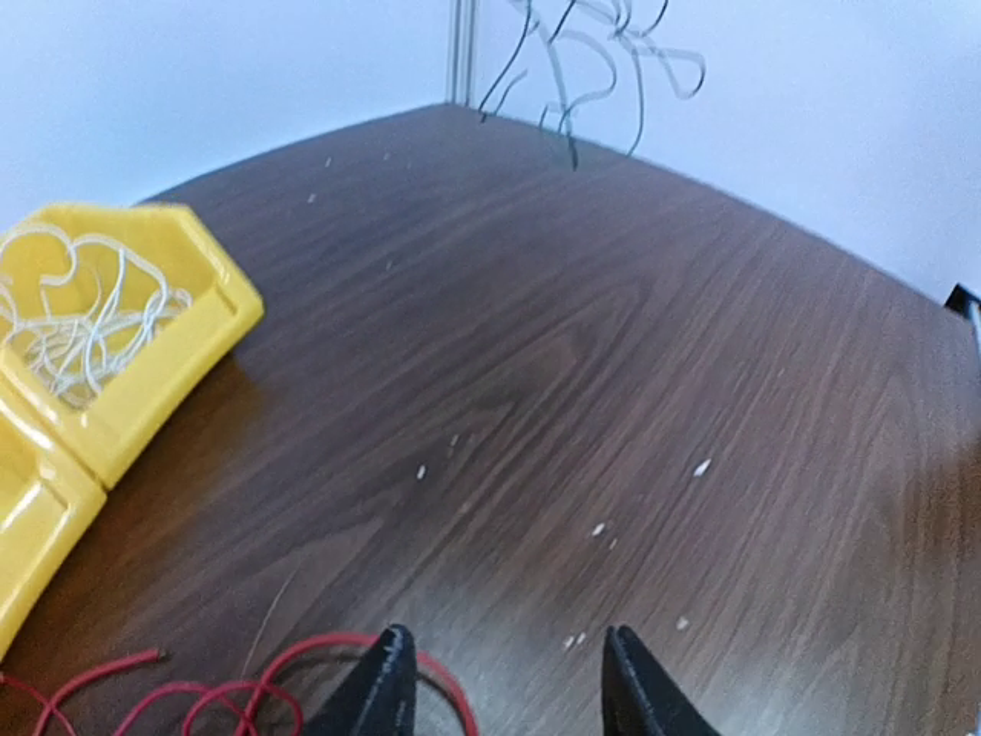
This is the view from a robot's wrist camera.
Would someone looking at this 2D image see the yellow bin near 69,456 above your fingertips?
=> yes
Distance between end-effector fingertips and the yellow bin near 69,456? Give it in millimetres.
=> ~165 millimetres
